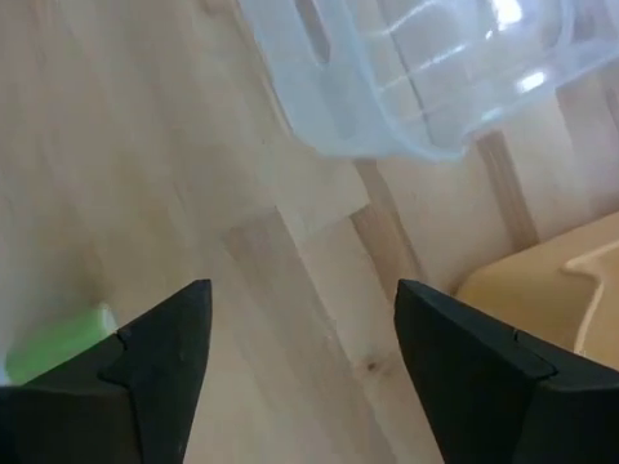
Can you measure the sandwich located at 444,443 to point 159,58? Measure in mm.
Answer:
No sandwich in view, so I can't say.
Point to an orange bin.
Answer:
584,297
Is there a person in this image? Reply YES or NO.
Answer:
NO
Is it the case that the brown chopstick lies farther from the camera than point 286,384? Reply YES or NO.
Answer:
I can't find the brown chopstick in this picture.
